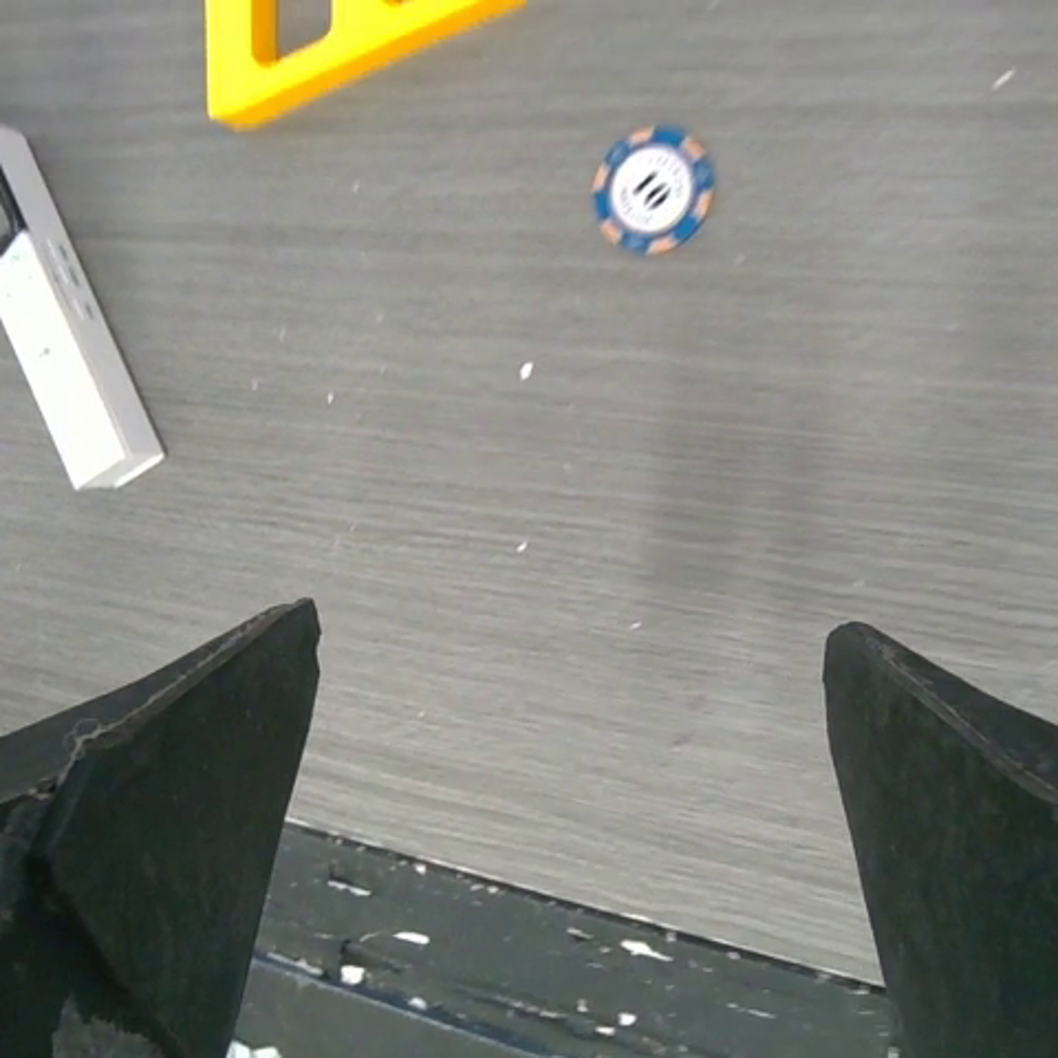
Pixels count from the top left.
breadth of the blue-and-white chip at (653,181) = 1.6 inches.
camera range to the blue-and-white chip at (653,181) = 12.3 inches.
